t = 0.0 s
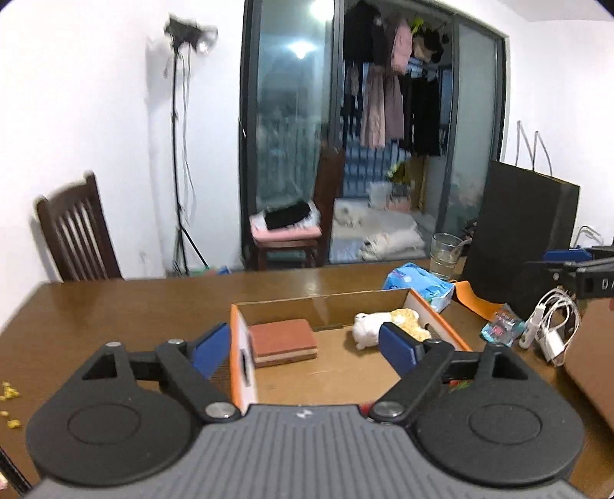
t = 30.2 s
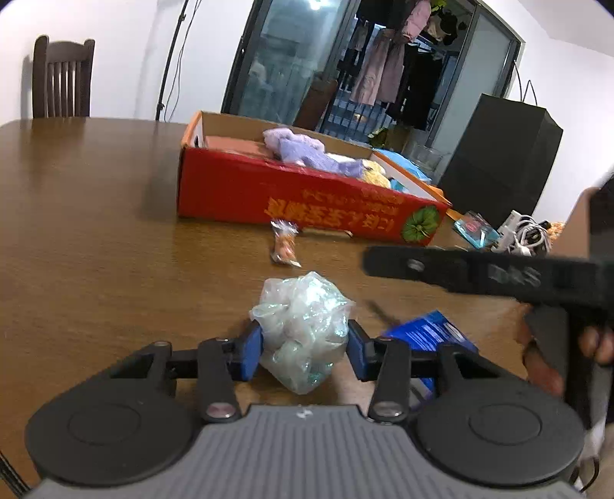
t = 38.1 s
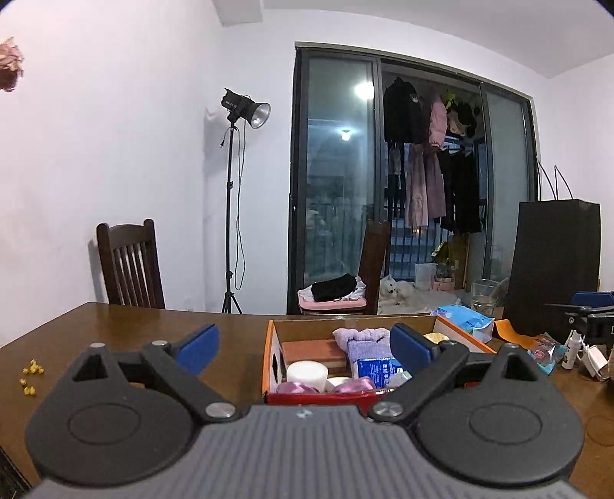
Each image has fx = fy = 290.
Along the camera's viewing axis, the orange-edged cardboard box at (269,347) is 0.38 meters out.
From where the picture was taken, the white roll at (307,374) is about 0.37 meters away.
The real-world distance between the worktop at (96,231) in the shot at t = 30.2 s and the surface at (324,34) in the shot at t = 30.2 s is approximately 2.09 meters.
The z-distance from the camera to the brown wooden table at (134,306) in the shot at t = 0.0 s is 0.52 meters.
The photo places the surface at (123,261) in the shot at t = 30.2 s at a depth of 0.19 meters.
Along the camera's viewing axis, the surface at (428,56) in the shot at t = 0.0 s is 2.26 meters out.
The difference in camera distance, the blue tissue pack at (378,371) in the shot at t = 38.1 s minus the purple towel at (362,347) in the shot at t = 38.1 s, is -0.06 meters.
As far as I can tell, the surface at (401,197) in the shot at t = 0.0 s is 3.67 meters from the camera.
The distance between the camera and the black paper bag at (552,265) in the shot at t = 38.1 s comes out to 0.46 meters.
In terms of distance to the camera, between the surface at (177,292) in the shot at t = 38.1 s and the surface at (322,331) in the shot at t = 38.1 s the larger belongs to the surface at (177,292) in the shot at t = 38.1 s.
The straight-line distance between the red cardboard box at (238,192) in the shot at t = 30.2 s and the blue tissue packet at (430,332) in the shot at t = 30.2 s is 0.20 meters.
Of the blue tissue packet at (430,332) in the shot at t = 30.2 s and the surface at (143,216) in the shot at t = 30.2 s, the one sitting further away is the surface at (143,216) in the shot at t = 30.2 s.
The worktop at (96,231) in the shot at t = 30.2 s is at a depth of 0.20 meters.
